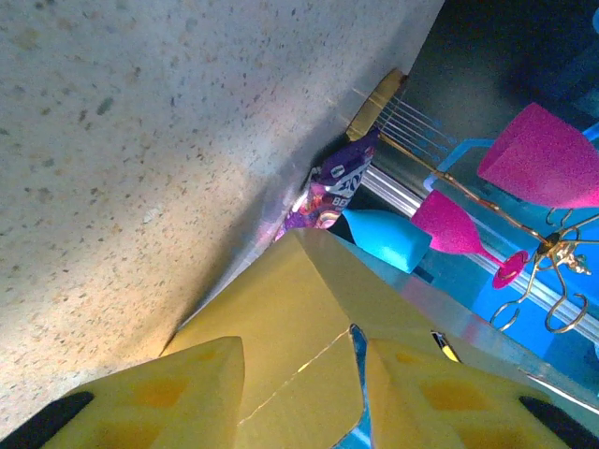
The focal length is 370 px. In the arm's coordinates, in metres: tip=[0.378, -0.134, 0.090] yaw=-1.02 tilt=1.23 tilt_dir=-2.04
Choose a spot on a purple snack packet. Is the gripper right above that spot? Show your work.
Purple snack packet: at (328, 187)
Spot straight below the gripper: (71, 187)
Error right in the picture ≈ 0.115 m
Error up in the picture ≈ -0.282 m
Picture right, in the arm's axes = (cos(yaw), sin(yaw)) = (cos(-1.02), sin(-1.02)) = (0.523, -0.852)
Picture up, in the arm's axes = (-sin(yaw), cos(yaw)) = (0.852, 0.523)
Move = error right × picture right + error up × picture up = 0.115 × (0.523, -0.852) + (-0.282) × (0.852, 0.523) = (-0.180, -0.245) m
Target = tip + move = (0.378, -0.134) + (-0.180, -0.245) = (0.198, -0.379) m
Distance to move = √((-0.180)² + (-0.245)²) = 0.304 m
Lined up (within 0.02 m)? 0.304 ≥ 0.02, so no
